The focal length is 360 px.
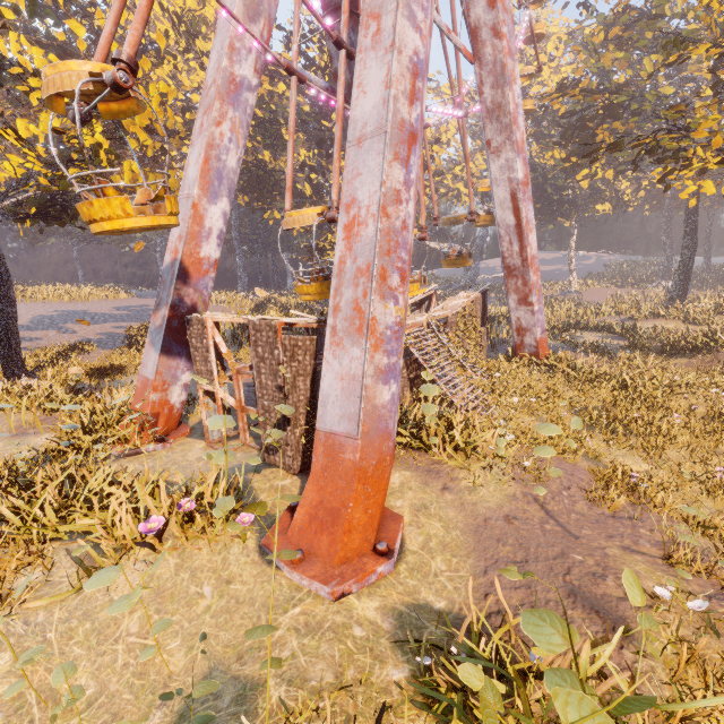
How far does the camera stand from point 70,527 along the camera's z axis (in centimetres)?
666

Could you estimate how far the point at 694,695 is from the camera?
155 inches

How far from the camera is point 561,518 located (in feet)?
24.2

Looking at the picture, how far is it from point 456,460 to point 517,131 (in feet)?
41.0

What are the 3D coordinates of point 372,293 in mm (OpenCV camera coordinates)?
(201, -1278, 6762)

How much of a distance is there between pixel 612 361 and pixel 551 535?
545 inches

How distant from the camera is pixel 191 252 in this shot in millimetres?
11484

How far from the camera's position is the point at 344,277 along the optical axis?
722cm

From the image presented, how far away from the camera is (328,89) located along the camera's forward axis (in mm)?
14609

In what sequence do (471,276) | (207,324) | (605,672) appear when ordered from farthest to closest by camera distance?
(471,276), (207,324), (605,672)

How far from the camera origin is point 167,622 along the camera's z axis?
4684mm

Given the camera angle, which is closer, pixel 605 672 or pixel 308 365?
pixel 605 672

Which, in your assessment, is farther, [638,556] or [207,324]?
[207,324]

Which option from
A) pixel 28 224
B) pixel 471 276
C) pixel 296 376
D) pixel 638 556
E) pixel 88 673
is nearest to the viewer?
pixel 88 673

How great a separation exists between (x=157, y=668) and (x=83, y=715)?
84 cm

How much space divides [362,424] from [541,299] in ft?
45.0

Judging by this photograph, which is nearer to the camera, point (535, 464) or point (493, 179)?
point (535, 464)

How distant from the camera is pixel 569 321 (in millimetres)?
28766

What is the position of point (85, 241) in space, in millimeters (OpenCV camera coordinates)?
(-47467, -20676, 62125)

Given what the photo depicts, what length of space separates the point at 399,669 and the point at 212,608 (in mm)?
3042

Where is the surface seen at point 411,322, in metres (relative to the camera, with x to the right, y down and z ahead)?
(1.75, -1.39, 12.85)

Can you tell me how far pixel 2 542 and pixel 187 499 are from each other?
365 cm

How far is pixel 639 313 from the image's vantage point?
89.4ft
